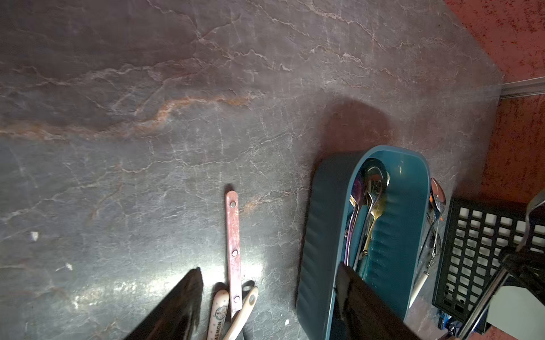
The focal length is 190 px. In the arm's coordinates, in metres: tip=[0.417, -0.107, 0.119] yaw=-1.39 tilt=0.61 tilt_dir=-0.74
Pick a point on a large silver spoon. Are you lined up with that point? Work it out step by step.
Large silver spoon: pixel (375, 175)
Where the gripper would land, going straight down: (217, 213)
Offset right in the image ~ 0.218 m
Offset up in the image ~ 0.021 m
Image right, in the arm's axes = (cos(yaw), sin(yaw)) = (cos(-1.39), sin(-1.39)) = (0.180, -0.984)
Image up, in the arm's axes = (-sin(yaw), cos(yaw)) = (0.984, 0.180)
Move = offset right * image right + offset up * image up = 0.218 * (0.180, -0.984) + 0.021 * (0.984, 0.180) = (0.060, -0.211) m
Goal = tip + move = (0.417, -0.107) + (0.060, -0.211) = (0.477, -0.318) m
Length of the move = sqrt(0.060**2 + (-0.211)**2) = 0.219 m
Lined up (within 0.02 m)? 0.219 >= 0.02, so no
